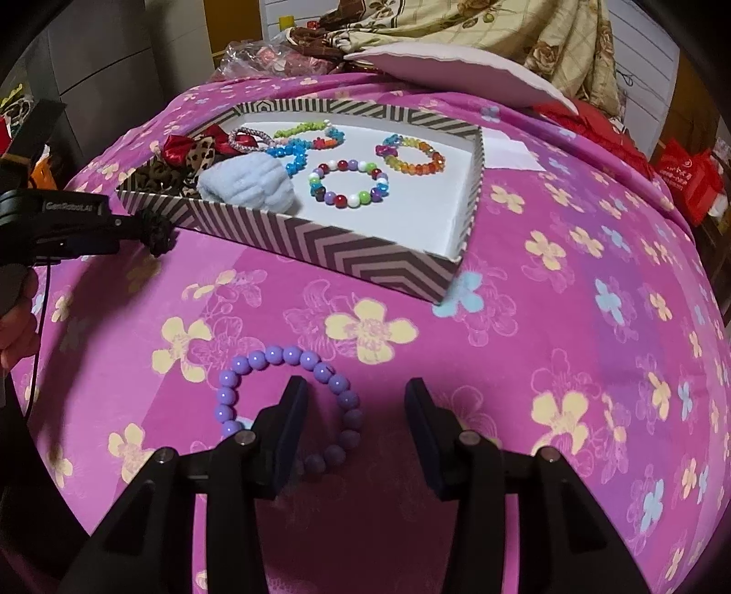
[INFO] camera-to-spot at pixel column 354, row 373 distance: 13.3cm
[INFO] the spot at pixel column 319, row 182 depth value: 20.5cm
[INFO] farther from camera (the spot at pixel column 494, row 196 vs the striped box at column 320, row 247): the spot at pixel column 494, row 196
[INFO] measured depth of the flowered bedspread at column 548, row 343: 13.7cm
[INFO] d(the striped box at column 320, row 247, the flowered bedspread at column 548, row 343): 14.6cm
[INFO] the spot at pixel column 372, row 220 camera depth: 18.9cm
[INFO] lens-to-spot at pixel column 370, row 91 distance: 39.1cm
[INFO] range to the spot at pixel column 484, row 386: 12.7cm
